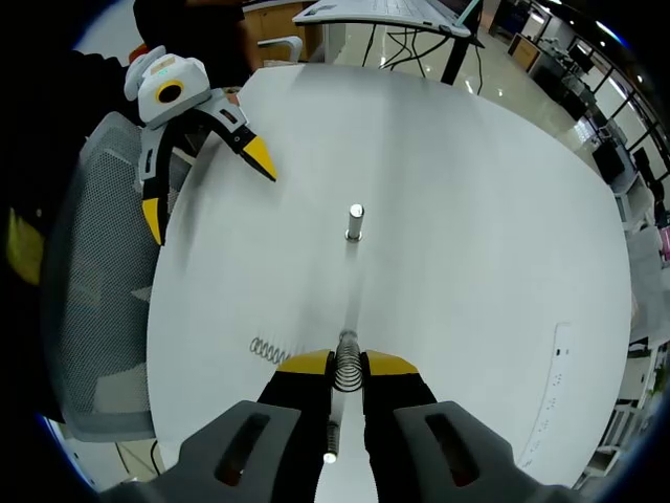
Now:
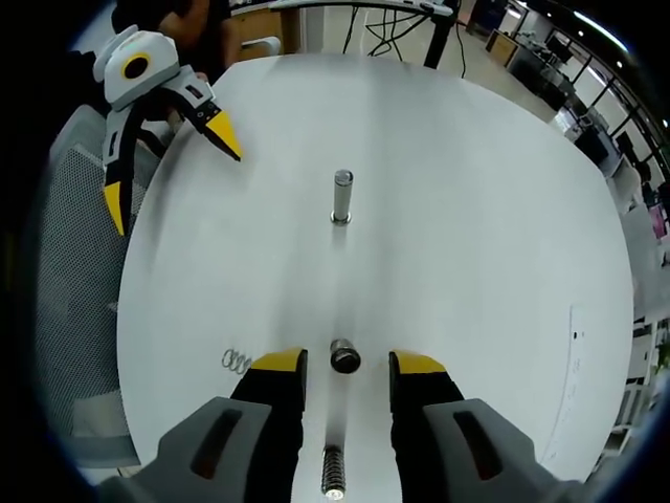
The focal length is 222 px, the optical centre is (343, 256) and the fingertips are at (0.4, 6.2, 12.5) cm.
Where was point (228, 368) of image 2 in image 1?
[253, 352]
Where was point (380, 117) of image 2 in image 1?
[396, 137]
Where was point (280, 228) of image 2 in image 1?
[303, 241]
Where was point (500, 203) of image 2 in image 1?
[500, 225]
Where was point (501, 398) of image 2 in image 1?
[481, 405]
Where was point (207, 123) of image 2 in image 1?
[244, 147]
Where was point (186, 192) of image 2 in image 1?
[219, 200]
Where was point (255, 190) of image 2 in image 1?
[283, 205]
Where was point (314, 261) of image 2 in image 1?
[330, 270]
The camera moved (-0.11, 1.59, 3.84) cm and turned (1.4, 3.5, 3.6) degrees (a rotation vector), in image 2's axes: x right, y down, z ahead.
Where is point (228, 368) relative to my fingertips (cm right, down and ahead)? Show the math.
In image 1: (253, 352)
Lens distortion: too large to triangulate
Estimated depth ≈ 14.5 cm
Right of the camera ≈ -9.3 cm
Down from the camera ≈ 9.0 cm
Offset = (right, down, depth) - fingertips = (-9.3, 9.0, 14.5) - (0.4, 6.2, 12.5) = (-9.7, 2.8, 2.0) cm
If I closed now, would that point be between the fingertips? no
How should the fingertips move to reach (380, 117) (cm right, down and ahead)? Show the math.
In image 1: (396, 137)
Lens distortion: too large to triangulate
Estimated depth ≈ 22.9 cm
Right of the camera ≈ 4.5 cm
Down from the camera ≈ -16.8 cm
Offset = (right, down, depth) - fingertips = (4.5, -16.8, 22.9) - (0.4, 6.2, 12.5) = (4.1, -23.0, 10.4) cm
If I closed now, would that point be between the fingertips? no
